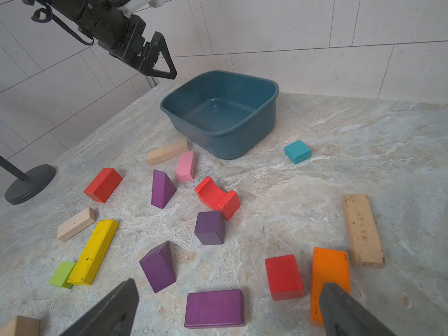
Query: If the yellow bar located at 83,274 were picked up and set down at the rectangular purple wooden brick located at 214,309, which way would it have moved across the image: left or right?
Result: right
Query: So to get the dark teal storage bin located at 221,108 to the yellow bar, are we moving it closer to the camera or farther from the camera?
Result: closer
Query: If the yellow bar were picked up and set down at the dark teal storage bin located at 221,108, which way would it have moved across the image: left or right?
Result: right
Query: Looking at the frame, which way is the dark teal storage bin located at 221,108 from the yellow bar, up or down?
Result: up
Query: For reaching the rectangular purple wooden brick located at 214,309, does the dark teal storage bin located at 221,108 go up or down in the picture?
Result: down
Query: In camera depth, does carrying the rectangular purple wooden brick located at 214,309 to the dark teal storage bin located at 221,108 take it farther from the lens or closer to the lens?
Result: farther
